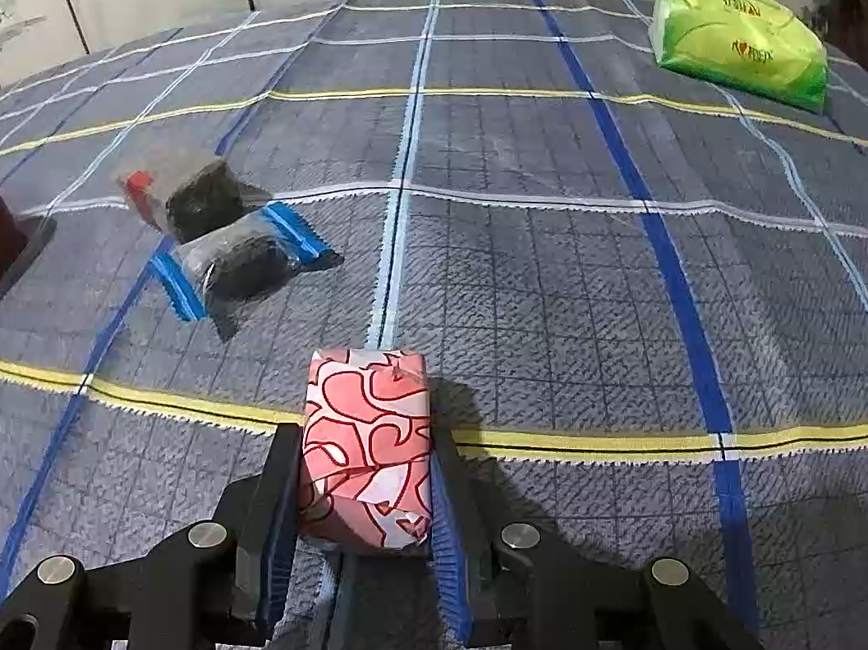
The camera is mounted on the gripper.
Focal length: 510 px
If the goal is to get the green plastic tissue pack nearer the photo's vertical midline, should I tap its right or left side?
right
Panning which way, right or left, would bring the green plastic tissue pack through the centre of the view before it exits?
right
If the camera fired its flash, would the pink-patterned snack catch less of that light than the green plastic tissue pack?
no
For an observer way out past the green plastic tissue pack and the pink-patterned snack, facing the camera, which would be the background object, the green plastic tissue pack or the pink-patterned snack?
the pink-patterned snack
